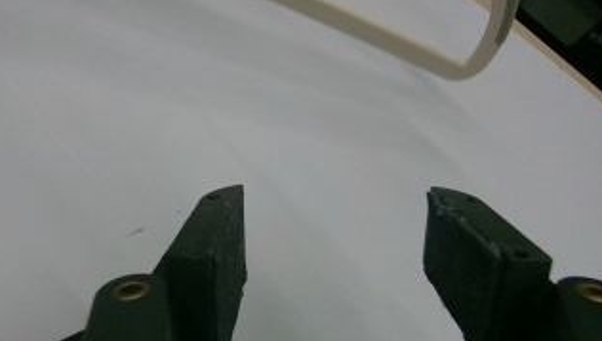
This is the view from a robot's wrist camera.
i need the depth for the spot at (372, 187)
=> 221 millimetres or so.
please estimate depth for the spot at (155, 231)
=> Maybe 167 millimetres.
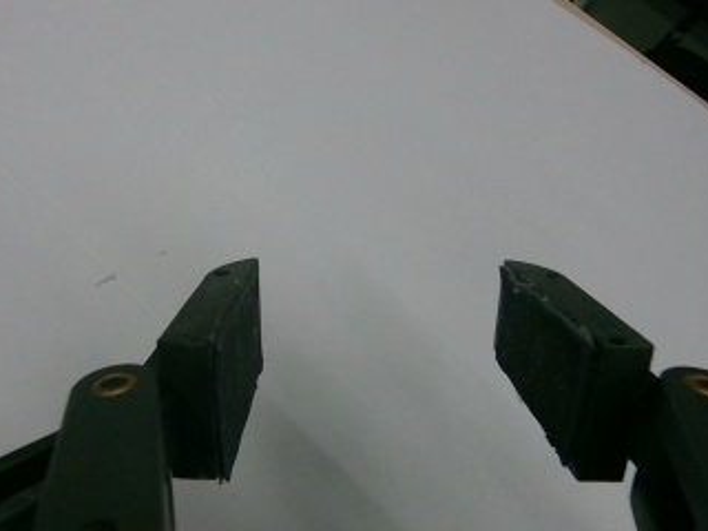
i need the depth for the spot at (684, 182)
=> 292 millimetres or so.
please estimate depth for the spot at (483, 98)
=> Maybe 267 millimetres.
